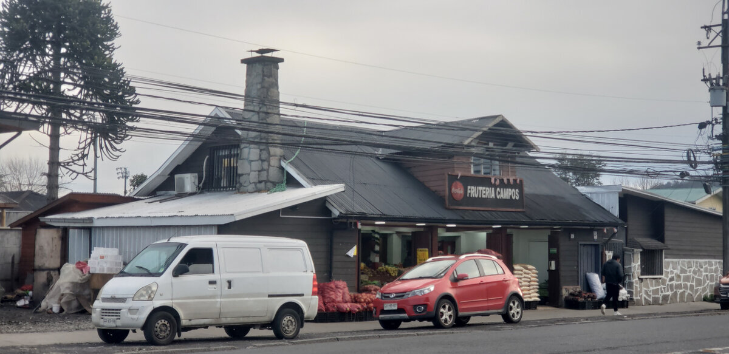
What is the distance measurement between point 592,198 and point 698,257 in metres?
5.44

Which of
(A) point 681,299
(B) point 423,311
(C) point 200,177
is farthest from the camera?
(A) point 681,299

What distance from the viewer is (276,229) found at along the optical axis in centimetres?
2061

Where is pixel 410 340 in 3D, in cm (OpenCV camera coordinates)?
(88, 314, 1516)

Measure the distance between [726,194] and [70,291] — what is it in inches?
894

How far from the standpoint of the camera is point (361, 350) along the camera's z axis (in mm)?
13297

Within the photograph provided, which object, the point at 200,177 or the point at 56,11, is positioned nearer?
the point at 200,177

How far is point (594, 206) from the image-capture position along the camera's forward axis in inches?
1209

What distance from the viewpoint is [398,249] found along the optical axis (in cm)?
2736

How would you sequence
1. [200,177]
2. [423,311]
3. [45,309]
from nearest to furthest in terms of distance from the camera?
1. [423,311]
2. [45,309]
3. [200,177]

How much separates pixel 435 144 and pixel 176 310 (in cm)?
1405

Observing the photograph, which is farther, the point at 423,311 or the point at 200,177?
the point at 200,177

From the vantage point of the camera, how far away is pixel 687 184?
79500 mm

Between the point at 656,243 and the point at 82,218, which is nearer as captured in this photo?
the point at 82,218

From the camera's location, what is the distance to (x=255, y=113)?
23.9m

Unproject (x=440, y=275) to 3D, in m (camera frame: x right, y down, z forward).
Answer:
(1.80, 2.36, 18.83)

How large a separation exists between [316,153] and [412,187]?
337 centimetres

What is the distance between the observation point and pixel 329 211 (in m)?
21.8

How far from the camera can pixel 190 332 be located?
1695 centimetres

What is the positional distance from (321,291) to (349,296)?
2.75 feet

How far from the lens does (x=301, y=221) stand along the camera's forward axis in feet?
69.3

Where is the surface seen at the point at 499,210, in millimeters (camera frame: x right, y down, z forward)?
(4545, 1129, 26719)

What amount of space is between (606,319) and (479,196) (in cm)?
615
